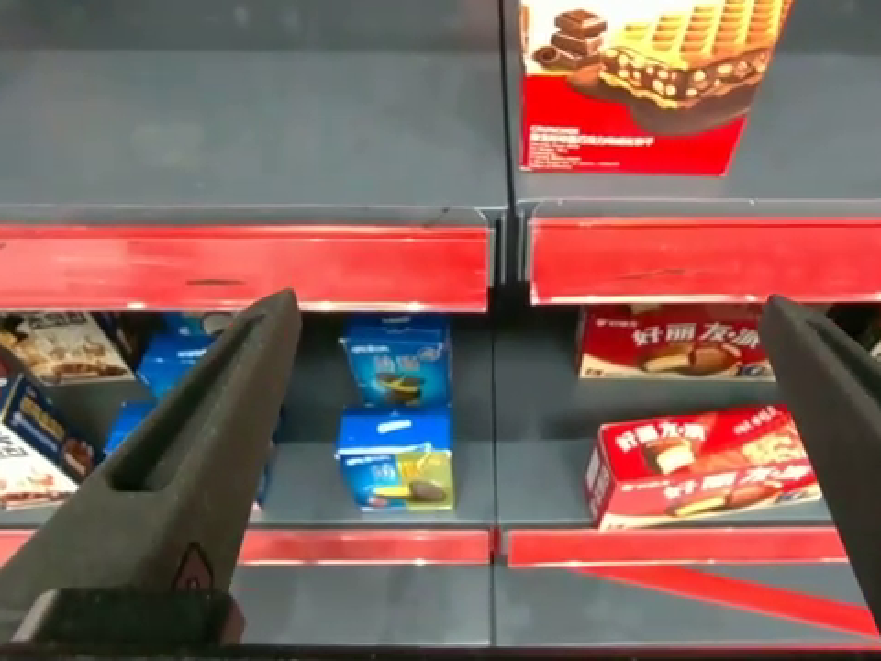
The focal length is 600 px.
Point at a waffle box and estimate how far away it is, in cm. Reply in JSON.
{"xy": [643, 67], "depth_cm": 23.0}
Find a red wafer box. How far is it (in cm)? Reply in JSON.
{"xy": [683, 467], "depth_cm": 50.8}
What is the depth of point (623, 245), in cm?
26.4
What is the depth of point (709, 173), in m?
0.271
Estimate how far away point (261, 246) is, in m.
0.269
